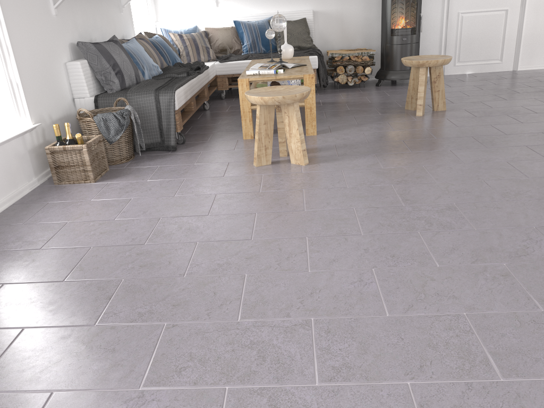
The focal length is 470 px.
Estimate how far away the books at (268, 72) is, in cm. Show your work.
Opposite edges: (245, 72), (284, 71)
Actual span ≈ 31.4 cm
Span in the image = √((284 − 245)² + (72 − 71)²) = 39 px
Distance from the camera = focal length × actual span ÷ span in the image = 470 × 31.4 ÷ 39 = 378.4 cm
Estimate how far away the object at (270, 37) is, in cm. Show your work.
Opposite edges: (269, 27), (273, 62)
Actual span ≈ 34.5 cm
Span in the image = √((273 − 269)² + (62 − 27)²) = 35 px
Distance from the camera = focal length × actual span ÷ span in the image = 470 × 34.5 ÷ 35 = 463.3 cm
